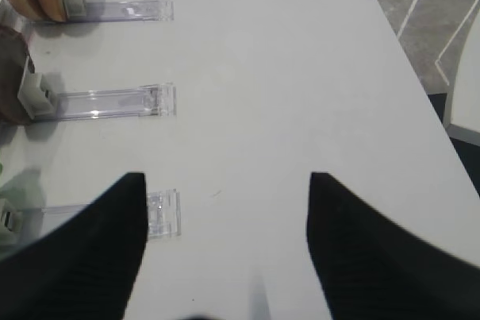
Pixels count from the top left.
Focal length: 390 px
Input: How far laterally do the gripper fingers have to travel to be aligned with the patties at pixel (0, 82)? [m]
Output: left 0.188 m
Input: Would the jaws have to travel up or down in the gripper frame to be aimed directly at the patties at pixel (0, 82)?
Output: down
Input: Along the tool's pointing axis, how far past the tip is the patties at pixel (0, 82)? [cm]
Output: 21.1 cm
